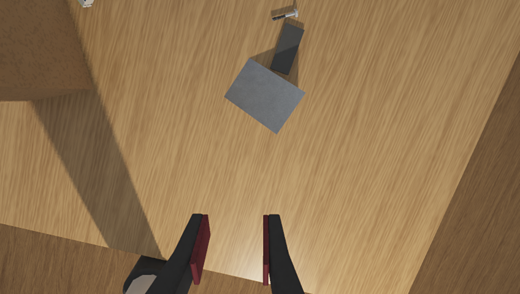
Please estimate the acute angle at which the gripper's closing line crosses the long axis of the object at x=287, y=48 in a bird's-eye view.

~71 degrees.

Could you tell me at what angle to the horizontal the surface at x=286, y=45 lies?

~0 degrees.

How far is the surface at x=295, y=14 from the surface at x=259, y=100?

~13.9 cm.

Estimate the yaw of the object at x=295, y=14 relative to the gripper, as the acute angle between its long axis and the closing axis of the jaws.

~15 degrees.

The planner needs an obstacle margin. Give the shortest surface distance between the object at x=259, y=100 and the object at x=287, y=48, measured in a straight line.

~0.5 cm.

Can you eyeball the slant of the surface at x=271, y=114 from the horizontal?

~30 degrees.

